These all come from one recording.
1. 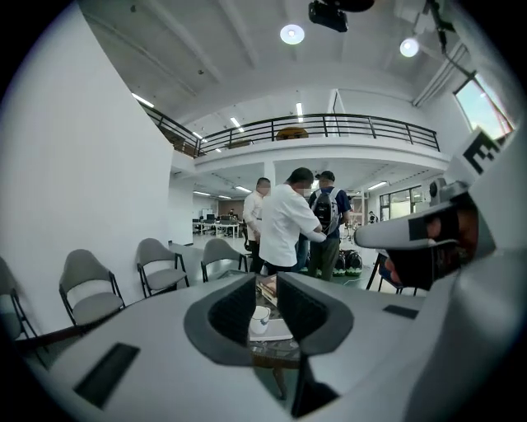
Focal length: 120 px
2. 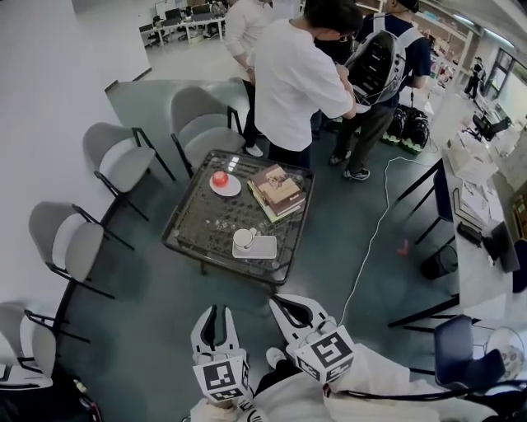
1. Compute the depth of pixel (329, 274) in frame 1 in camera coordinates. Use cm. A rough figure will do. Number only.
140
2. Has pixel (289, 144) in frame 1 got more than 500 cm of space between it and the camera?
no
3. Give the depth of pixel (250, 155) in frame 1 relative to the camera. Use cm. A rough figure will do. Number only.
283
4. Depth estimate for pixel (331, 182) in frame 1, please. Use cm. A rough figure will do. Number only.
154
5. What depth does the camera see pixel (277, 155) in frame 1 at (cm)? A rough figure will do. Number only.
263
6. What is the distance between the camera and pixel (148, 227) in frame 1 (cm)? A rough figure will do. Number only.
113
